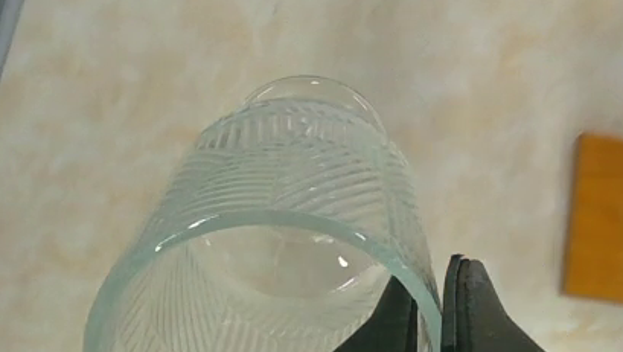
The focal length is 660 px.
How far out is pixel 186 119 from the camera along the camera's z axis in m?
0.50

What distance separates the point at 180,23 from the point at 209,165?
15.31 inches

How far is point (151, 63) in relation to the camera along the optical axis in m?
0.52

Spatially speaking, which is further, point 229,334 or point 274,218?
point 229,334

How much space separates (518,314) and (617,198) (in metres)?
0.11

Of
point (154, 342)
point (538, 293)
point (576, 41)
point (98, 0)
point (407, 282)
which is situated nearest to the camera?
point (407, 282)

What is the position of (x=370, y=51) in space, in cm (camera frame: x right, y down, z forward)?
(4.7, -9.5, 50.4)

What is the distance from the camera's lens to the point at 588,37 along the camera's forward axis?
492 millimetres

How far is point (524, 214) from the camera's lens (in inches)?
18.23

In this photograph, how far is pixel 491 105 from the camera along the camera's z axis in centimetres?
48.5

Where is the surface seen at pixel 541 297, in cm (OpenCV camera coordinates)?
(16.4, 8.7, 44.7)

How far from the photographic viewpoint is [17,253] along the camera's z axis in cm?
48.9

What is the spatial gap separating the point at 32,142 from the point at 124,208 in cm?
8.1

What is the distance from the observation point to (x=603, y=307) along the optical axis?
0.44 metres

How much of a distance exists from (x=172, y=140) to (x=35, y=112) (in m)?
0.10

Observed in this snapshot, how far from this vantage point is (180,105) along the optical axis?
0.51m

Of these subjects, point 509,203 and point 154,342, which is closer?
point 154,342
